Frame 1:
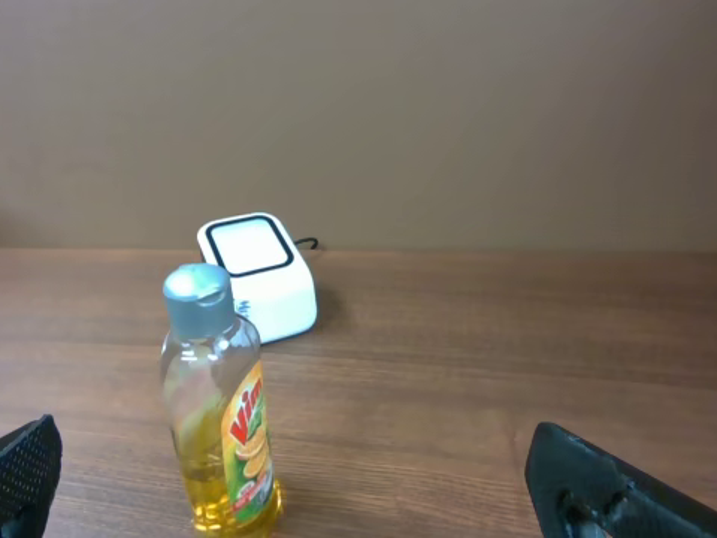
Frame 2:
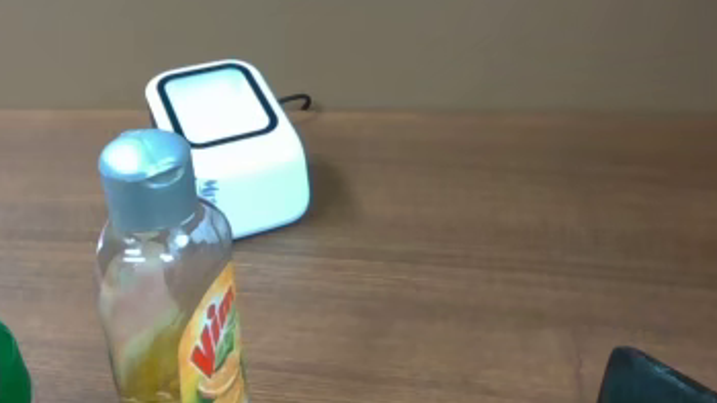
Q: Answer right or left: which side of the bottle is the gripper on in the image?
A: Right.
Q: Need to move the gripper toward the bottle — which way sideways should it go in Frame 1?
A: Left.
